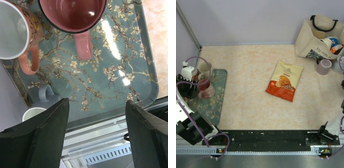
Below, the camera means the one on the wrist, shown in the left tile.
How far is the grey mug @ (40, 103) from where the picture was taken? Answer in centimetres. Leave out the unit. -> 28.7
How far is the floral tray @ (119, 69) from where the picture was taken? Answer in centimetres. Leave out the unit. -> 33.8
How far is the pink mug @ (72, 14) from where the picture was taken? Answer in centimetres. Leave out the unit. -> 29.4
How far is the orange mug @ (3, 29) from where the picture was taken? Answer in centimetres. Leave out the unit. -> 24.9
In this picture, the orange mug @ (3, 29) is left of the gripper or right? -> left
